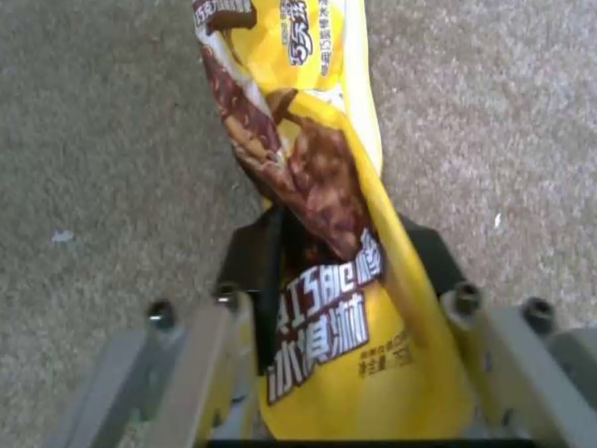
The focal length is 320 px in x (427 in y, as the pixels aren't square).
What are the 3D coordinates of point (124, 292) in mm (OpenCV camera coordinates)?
(-72, 21, 133)

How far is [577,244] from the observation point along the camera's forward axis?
124mm

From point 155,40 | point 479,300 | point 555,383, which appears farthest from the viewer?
point 155,40

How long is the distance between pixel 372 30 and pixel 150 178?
0.117 m

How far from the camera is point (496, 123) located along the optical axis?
0.458 ft

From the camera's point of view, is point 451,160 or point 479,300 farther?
point 451,160

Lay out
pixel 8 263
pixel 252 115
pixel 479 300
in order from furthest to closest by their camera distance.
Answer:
pixel 8 263
pixel 252 115
pixel 479 300

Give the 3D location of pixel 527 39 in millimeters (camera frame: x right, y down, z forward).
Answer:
(109, -66, 152)

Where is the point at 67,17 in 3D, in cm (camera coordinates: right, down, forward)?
(-12.3, -8.2, 17.2)

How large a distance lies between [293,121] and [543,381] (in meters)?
0.089

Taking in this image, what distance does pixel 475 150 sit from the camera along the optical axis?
13.6 centimetres

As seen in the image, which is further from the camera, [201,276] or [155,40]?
[155,40]

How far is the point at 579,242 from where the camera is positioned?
0.124m

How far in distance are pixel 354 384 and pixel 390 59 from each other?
0.112 metres

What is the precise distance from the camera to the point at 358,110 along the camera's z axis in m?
0.124

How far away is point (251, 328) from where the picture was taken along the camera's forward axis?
87 mm

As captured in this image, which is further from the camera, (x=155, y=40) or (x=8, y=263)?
(x=155, y=40)

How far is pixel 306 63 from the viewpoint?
4.68 inches

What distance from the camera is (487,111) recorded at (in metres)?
0.142

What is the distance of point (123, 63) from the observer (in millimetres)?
164

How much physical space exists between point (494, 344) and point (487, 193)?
73mm

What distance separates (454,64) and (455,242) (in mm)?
67
